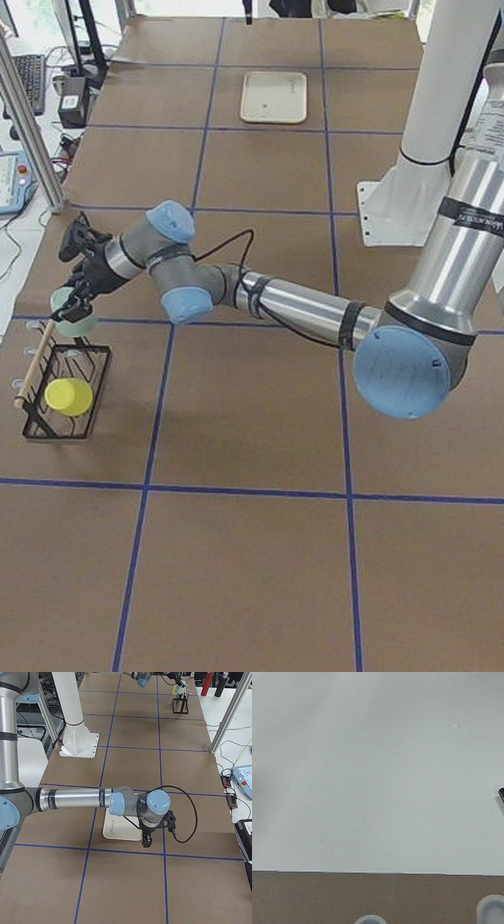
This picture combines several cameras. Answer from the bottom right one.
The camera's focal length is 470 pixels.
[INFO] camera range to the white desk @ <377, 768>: 0.775 m.
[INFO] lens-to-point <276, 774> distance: 0.811 m.
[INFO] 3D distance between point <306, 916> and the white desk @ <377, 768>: 0.363 m.
